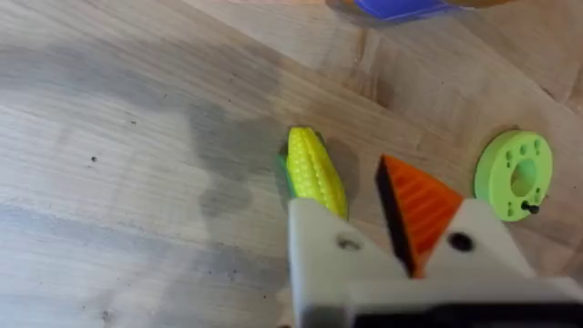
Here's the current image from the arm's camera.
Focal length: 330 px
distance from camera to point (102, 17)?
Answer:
7.6 inches
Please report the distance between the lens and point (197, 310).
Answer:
9.2 inches
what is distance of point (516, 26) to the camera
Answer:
12.8 inches
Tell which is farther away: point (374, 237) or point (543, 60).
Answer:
point (543, 60)
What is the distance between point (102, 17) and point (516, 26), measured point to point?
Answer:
14.1 inches
